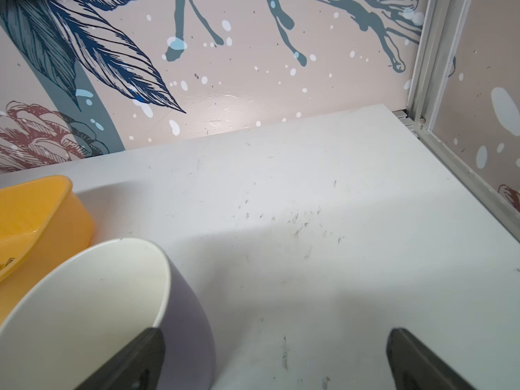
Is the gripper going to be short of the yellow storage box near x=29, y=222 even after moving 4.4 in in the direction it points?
yes
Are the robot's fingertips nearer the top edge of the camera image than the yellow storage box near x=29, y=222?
no
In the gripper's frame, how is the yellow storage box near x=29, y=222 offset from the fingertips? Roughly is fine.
left: 33 cm / down: 7 cm / forward: 21 cm
